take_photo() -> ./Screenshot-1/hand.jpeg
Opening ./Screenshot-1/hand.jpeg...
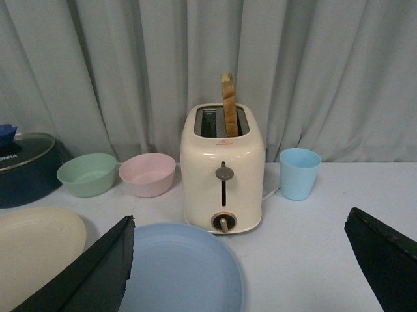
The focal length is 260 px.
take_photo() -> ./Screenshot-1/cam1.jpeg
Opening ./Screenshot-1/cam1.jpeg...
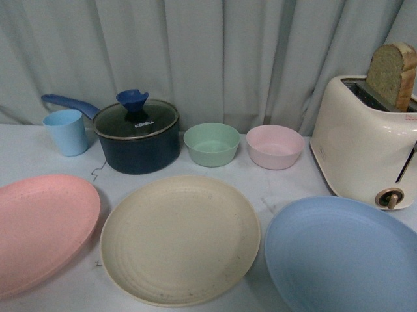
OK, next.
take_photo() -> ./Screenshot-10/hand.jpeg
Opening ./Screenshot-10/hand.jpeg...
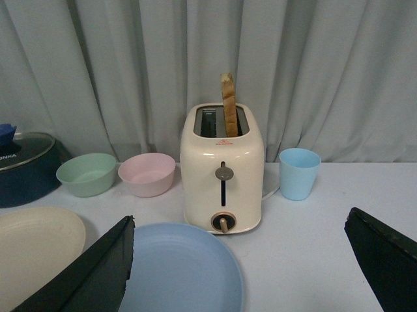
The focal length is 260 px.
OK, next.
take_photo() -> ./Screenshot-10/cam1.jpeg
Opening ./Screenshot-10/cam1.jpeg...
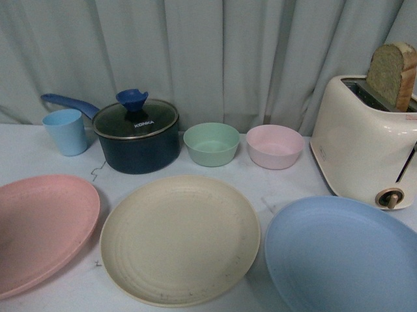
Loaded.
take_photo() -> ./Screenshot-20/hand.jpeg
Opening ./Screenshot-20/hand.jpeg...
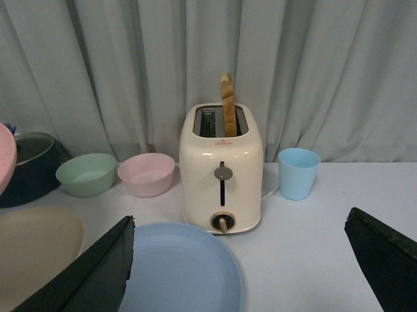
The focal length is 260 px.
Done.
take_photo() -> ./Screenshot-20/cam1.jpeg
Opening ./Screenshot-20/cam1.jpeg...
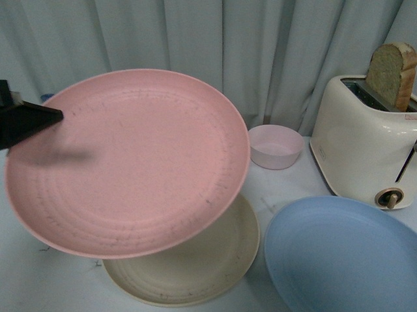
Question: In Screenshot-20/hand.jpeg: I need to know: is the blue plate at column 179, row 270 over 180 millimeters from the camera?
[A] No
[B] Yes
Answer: B

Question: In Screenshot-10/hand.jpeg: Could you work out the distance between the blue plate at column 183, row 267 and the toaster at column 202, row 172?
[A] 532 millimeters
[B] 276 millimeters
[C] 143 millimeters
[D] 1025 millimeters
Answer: C

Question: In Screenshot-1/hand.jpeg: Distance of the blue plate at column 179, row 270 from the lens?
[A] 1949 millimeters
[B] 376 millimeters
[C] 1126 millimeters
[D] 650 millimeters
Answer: B

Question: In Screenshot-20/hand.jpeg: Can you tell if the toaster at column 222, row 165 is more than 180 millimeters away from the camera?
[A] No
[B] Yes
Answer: B

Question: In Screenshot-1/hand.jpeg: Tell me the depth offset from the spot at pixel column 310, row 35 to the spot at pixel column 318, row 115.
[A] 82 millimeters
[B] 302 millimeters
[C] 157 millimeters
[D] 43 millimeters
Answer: A

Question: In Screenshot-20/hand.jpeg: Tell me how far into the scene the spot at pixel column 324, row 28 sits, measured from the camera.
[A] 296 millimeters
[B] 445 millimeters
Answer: B

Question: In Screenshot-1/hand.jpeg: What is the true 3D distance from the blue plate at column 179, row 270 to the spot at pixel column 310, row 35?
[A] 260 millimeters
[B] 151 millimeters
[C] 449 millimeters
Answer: C

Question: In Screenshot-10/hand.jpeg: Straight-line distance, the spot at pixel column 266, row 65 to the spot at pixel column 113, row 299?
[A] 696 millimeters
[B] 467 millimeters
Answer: B

